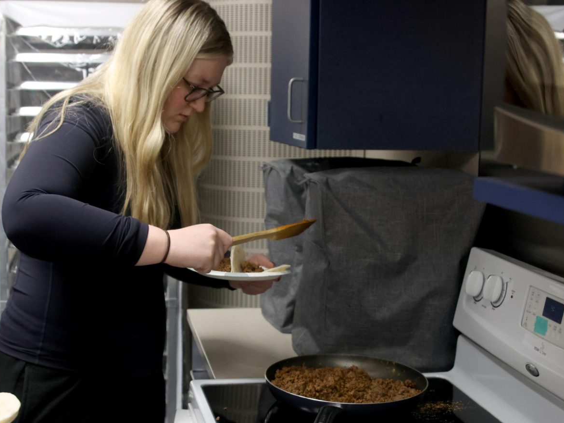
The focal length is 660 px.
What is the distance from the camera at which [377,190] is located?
1.34 meters

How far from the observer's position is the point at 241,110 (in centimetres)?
228

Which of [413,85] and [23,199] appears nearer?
[23,199]

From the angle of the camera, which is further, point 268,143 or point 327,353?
point 268,143

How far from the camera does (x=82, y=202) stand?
117 centimetres

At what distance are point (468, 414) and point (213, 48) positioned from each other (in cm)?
85

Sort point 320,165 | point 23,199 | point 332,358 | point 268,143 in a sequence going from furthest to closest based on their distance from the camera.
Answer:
1. point 268,143
2. point 320,165
3. point 332,358
4. point 23,199

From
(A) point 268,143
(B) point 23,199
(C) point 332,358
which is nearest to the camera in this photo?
(B) point 23,199

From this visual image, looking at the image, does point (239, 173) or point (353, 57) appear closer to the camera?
point (353, 57)

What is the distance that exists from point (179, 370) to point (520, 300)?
1.63 metres

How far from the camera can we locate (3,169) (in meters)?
2.37

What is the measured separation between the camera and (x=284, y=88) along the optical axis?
1.55 meters

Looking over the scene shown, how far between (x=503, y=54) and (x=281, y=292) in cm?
89

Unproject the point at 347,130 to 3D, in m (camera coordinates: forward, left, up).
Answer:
(1.37, -0.14, 0.17)

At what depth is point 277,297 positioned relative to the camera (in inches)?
69.7

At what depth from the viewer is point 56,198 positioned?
107cm

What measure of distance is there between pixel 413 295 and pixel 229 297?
1207 millimetres

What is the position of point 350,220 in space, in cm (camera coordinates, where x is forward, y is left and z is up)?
(133, -14, -2)

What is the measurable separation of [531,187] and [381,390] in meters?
0.55

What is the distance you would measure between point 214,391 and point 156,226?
0.36 m

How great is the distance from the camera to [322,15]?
132cm

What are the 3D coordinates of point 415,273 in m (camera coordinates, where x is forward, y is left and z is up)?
(1.36, -0.27, -0.13)

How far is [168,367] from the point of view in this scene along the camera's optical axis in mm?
2465
